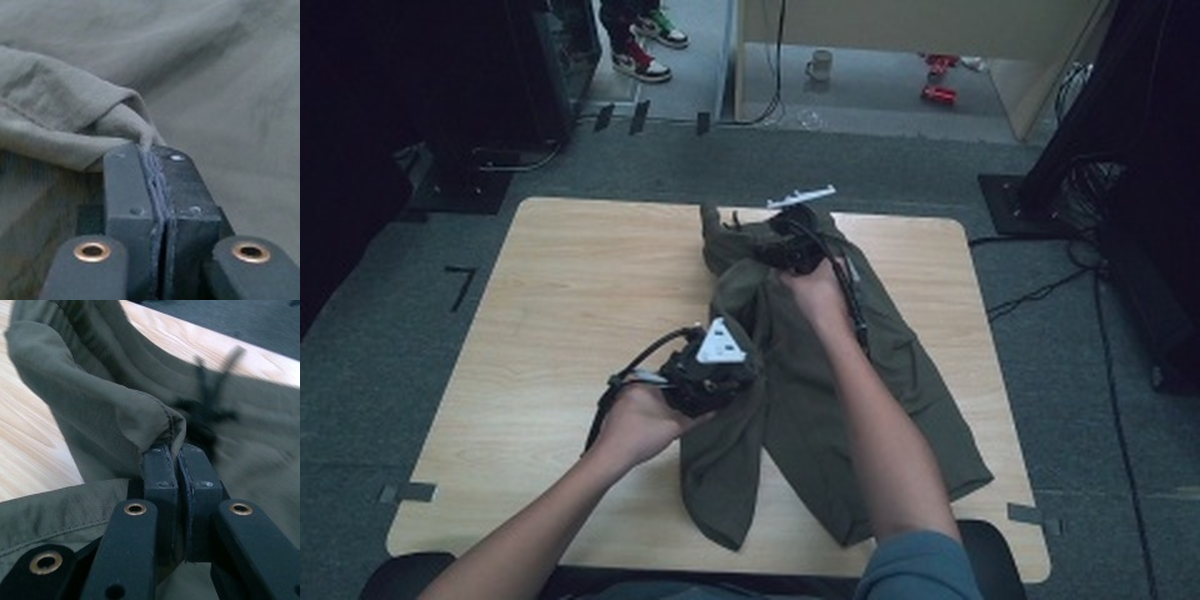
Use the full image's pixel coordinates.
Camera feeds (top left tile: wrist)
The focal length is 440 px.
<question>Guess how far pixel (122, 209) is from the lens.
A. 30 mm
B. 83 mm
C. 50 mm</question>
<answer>B</answer>
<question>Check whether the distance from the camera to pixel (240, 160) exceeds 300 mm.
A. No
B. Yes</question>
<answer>A</answer>
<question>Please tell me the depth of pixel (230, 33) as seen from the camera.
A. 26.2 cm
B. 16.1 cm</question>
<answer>A</answer>
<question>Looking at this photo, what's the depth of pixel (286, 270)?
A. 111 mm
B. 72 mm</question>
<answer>B</answer>
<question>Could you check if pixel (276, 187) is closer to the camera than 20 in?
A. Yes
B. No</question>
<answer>A</answer>
